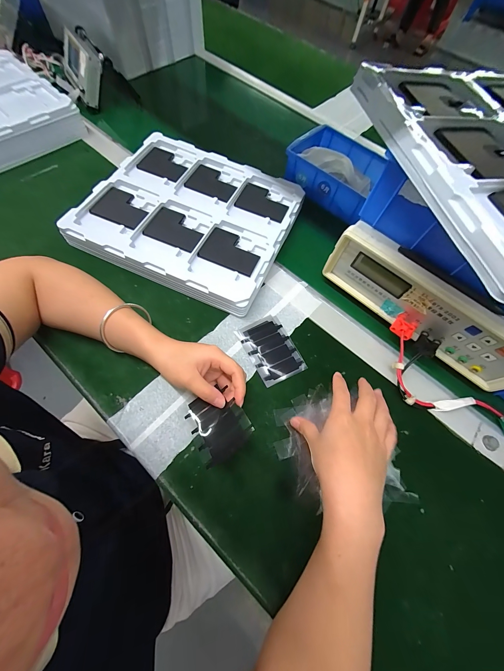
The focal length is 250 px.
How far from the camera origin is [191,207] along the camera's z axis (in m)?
0.42

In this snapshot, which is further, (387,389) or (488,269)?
(387,389)

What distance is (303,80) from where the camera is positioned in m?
1.05

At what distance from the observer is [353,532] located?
0.645 feet

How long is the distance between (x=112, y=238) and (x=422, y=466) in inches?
20.96

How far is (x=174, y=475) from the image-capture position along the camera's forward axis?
282mm

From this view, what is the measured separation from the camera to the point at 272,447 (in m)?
0.31

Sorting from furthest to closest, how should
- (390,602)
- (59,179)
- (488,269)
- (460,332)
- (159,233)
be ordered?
(59,179) → (159,233) → (460,332) → (390,602) → (488,269)

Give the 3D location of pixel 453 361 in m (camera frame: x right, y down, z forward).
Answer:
(0.283, 0.036, 0.358)

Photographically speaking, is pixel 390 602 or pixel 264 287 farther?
pixel 264 287

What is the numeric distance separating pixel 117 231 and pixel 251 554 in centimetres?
47.0

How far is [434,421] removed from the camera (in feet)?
1.11

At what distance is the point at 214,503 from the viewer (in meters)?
0.28

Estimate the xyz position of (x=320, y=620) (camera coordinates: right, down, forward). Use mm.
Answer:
(53, 227, 196)

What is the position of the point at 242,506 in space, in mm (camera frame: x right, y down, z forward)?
(-12, 193, 277)

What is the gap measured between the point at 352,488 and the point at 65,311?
1.179 feet

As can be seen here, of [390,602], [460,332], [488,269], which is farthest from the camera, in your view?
[460,332]

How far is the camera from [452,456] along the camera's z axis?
32.5 centimetres

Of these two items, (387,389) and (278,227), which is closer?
(387,389)

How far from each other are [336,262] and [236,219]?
0.18 meters

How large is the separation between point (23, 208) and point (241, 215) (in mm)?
385

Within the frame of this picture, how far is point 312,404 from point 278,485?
107 mm

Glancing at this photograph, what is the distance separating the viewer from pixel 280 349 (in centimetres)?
36.0
